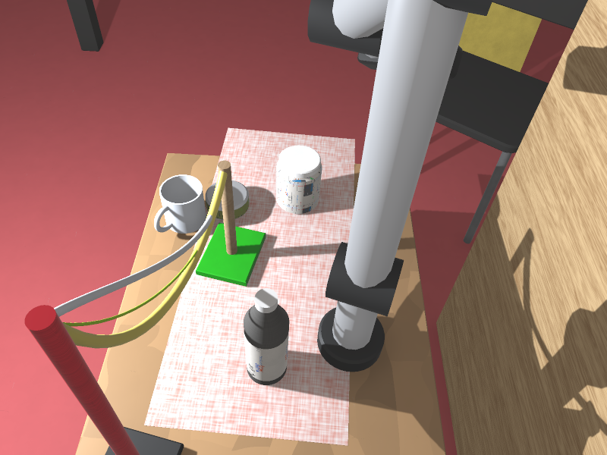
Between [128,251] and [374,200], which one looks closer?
[374,200]

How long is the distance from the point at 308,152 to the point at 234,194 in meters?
0.167

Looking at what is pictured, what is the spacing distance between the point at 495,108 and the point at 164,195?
3.809ft

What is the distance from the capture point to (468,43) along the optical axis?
2495 millimetres

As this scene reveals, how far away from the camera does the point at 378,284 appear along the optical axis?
66.9 cm

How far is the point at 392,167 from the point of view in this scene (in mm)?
496

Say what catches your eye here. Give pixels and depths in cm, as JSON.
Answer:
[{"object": "jar", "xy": [298, 179], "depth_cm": 95.9}, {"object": "mug", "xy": [181, 213], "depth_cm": 94.2}, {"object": "bottle", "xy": [266, 338], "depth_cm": 69.0}]

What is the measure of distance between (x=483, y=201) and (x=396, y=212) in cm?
127.2

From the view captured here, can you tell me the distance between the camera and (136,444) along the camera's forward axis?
715 mm

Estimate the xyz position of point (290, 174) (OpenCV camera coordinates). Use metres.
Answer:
(-0.024, -0.099, 0.954)

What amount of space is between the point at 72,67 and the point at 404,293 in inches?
87.60

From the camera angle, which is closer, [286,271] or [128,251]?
[286,271]

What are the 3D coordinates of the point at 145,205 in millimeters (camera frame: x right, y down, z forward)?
(-590, -84, 1930)

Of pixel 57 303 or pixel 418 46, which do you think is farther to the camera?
pixel 57 303

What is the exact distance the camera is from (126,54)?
258.7cm

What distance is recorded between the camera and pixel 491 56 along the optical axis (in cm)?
254.3

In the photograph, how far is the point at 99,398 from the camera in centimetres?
51.5

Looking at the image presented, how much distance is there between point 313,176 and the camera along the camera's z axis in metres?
0.967
